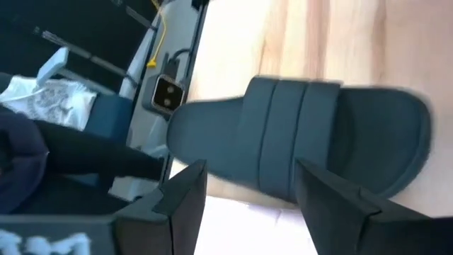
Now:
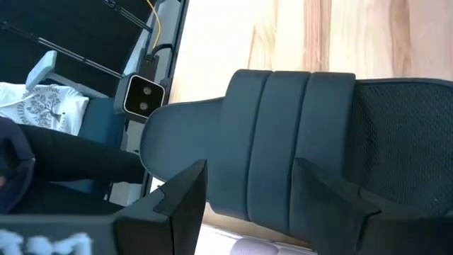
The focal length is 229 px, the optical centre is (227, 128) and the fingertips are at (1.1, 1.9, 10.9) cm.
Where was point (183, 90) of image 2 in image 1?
[201, 89]
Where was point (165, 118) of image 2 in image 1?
[190, 113]
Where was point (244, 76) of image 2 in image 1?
[259, 83]
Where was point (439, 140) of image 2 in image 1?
[400, 136]
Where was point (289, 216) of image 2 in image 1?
[289, 190]
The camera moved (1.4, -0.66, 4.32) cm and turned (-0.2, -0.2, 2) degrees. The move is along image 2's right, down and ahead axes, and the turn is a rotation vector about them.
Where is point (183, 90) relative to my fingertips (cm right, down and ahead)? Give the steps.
In image 1: (201, 89)
Lens distortion: small
Without the rotation = (201, 89) rotated by (0.2, 0.2, -2) degrees = (200, 89)
Shift in x = 200 - 183 = 17 px
Pixels from centre = 200 - 227 = -27 px
Depth = (focal length * move right - pixels from centre * move ahead) / shift = (229 * 1.4 - (-27) * 4.32) / 17 = (320.6 - (-116.64)) / 17 = 437.24 / 17 = 25.7 cm
Right of the camera = (x - centre x) * depth / focal length = (183 - 227) * 25.7 / 229 = -4.9 cm
Down from the camera = (y - centre y) * depth / focal length = (90 - 128) * 25.7 / 229 = -4.3 cm
Offset = (right, down, depth) - fingertips = (-4.9, -4.3, 25.7) - (1.1, 1.9, 10.9) = (-6.0, -6.2, 14.8) cm
Between the fingers? no
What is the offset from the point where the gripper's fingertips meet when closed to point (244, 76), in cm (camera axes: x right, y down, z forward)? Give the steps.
In image 1: (259, 83)
Lens distortion: small
Without the rotation = (259, 83) rotated by (0.2, 0.2, -2) degrees = (258, 81)
Shift in x = 258 - 244 = 14 px
Pixels from centre = 258 - 227 = 31 px
Depth = (focal length * move right - pixels from centre * move ahead) / shift = (229 * 1.4 - 31 * 4.32) / 14 = (320.6 - 133.92) / 14 = 186.68 / 14 = 13.3 cm
Right of the camera = (x - centre x) * depth / focal length = (244 - 227) * 13.3 / 229 = 1.0 cm
Down from the camera = (y - centre y) * depth / focal length = (76 - 128) * 13.3 / 229 = -3.0 cm
Offset = (right, down, depth) - fingertips = (1.0, -3.0, 13.3) - (1.1, 1.9, 10.9) = (-0.1, -4.9, 2.4) cm
Between the fingers? no
